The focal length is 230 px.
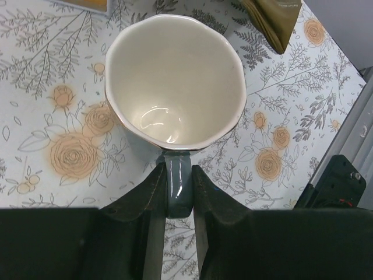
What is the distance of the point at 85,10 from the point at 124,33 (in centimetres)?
14.2

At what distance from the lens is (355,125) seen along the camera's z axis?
1.138ft

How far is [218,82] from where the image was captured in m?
0.144

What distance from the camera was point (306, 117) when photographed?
31.3 centimetres

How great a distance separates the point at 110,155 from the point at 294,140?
0.767ft

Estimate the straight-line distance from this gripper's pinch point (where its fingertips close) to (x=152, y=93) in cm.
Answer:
5.8

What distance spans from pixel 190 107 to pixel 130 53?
5.6 cm

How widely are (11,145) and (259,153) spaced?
25.6 centimetres

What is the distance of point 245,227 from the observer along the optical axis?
33 mm

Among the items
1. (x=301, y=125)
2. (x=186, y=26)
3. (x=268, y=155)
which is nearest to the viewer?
(x=186, y=26)

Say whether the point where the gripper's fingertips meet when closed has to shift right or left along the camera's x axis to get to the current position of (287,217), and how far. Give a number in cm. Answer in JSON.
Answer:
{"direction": "right", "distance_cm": 1.7}

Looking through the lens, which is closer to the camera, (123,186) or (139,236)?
(139,236)

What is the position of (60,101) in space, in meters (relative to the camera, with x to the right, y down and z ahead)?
(-0.113, -0.038, 0.210)

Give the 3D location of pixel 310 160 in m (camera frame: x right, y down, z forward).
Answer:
(0.173, 0.025, 0.308)

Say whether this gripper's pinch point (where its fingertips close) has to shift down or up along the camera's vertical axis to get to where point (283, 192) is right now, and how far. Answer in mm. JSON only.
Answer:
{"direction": "down", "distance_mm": 45}

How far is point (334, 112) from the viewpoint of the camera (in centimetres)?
33.3

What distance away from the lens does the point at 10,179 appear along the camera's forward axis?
19.1cm

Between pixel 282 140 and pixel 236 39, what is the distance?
0.461 feet

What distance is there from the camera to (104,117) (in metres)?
0.222

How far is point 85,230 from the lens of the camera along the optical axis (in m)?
0.032

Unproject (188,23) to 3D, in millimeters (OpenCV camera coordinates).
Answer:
(4, -69, 132)

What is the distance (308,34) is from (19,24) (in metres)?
0.359

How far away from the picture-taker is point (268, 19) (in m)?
0.184

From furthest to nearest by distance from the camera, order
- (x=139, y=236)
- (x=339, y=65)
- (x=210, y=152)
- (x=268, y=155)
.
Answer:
(x=339, y=65) > (x=268, y=155) > (x=210, y=152) > (x=139, y=236)

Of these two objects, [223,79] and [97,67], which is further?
[97,67]

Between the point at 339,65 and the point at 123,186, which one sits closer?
the point at 123,186

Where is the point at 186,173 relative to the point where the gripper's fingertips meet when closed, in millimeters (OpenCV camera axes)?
(4, 0, -23)
